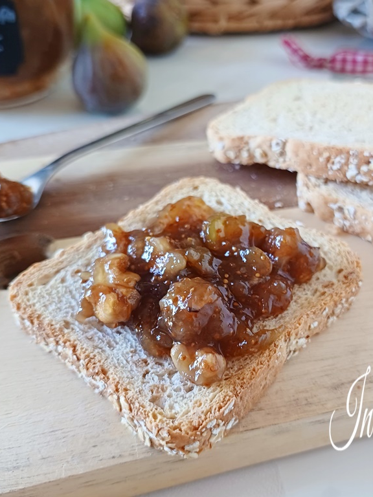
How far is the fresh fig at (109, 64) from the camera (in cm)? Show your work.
Edges: (92, 14), (93, 113)
Physical span: about 7.2 cm
Span in pixels = sqrt((93 - 92)^2 + (113 - 14)^2) = 99 px
Focal length: about 440 px
Distance from the camera = focal length * physical span / span in pixels = 440 * 7.2 / 99 = 32.0 cm
